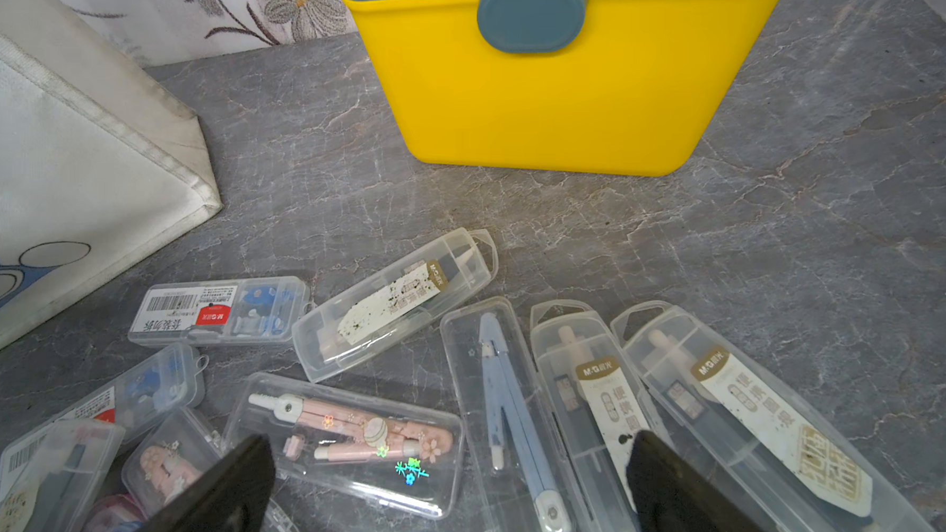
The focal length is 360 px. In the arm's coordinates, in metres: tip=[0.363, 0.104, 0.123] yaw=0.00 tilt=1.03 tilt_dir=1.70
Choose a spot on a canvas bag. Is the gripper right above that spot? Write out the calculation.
Canvas bag: at (70, 177)
Going straight down, the gripper lands at: (489, 475)
Error right in the picture: about -0.259 m
Error up in the picture: about 0.154 m
Picture right, in the arm's axes = (cos(yaw), sin(yaw)) = (cos(0.00), sin(0.00)) = (1.000, 0.000)
Picture up, in the arm's axes = (-sin(yaw), cos(yaw)) = (0.000, 1.000)
Move = error right * picture right + error up * picture up = -0.259 * (1.000, 0.000) + 0.154 * (0.000, 1.000) = (-0.259, 0.154) m
New position = tip + move = (0.363, 0.104) + (-0.259, 0.154) = (0.104, 0.258) m
Distance to move = sqrt((-0.259)^2 + 0.154^2) = 0.301 m
Lined up (within 0.02 m)? 0.301 >= 0.02, so no
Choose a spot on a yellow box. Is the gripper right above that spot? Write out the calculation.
Yellow box: at (608, 105)
Going straight down, the gripper lands at: (489, 475)
Error right in the picture: about 0.083 m
Error up in the picture: about 0.167 m
Picture right, in the arm's axes = (cos(yaw), sin(yaw)) = (cos(0.00), sin(0.00)) = (1.000, 0.000)
Picture up, in the arm's axes = (-sin(yaw), cos(yaw)) = (0.000, 1.000)
Move = error right * picture right + error up * picture up = 0.083 * (1.000, 0.000) + 0.167 * (0.000, 1.000) = (0.083, 0.167) m
New position = tip + move = (0.363, 0.104) + (0.083, 0.167) = (0.446, 0.271) m
Distance to move = sqrt(0.083^2 + 0.167^2) = 0.186 m
Lined up (within 0.02 m)? 0.186 >= 0.02, so no
